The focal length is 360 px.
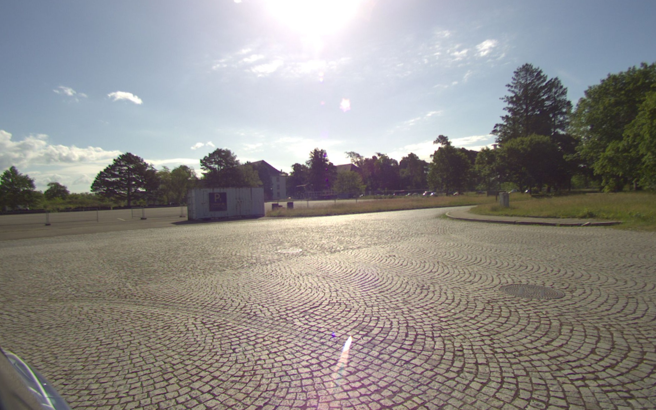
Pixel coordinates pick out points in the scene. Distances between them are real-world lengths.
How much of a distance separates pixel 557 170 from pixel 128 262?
7123cm

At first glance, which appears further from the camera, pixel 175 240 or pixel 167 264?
pixel 175 240

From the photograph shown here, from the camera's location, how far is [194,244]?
44.2 ft

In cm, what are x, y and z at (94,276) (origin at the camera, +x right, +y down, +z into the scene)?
(-516, 153, 793)

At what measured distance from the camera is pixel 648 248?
8.62 m

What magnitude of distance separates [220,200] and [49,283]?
74.8 feet

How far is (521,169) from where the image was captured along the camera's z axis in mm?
65512

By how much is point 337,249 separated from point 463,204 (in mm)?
38317

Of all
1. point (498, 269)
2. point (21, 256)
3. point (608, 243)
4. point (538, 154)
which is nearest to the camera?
point (498, 269)

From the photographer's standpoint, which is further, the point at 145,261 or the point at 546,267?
the point at 145,261

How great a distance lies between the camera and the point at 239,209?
30.8 metres

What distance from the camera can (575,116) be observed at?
55985mm

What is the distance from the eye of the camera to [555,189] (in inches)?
2668

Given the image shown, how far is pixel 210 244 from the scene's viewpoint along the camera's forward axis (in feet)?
43.8

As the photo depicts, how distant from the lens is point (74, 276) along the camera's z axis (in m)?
7.94

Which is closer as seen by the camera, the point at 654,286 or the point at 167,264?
the point at 654,286

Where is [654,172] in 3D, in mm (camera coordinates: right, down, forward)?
(27937, -2695, 31235)

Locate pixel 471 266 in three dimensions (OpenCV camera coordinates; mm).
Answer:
(2872, 1205, 7281)

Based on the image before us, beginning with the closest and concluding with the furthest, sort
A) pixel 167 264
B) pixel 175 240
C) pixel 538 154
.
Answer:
pixel 167 264 < pixel 175 240 < pixel 538 154

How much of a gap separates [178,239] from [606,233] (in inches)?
625

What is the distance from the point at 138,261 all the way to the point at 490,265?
347 inches

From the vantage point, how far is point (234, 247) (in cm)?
1204

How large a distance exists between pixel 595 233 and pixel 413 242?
5.74 meters
